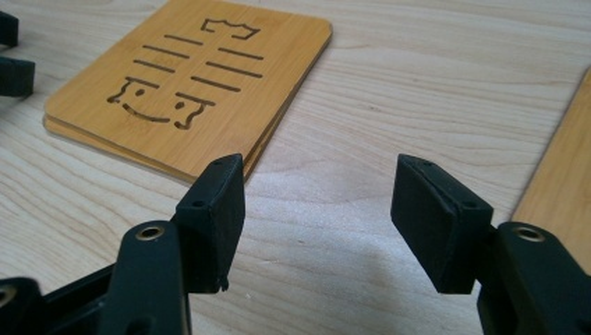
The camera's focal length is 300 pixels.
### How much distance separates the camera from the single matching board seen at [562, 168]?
The distance between the lens and the single matching board seen at [562, 168] is 14 cm.

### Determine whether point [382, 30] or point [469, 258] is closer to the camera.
Weighing point [382, 30] against point [469, 258] for camera distance, the nearer is point [469, 258].

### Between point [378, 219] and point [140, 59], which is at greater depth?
As for point [378, 219] and point [140, 59], the farther away is point [140, 59].

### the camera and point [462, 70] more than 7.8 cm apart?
Yes.

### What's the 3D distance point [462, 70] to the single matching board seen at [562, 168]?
Measured in 3D, the distance from point [462, 70] to the single matching board seen at [562, 168] is 7 cm.

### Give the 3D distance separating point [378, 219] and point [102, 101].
Straight-line distance, point [378, 219] to point [102, 101]: 17 cm.

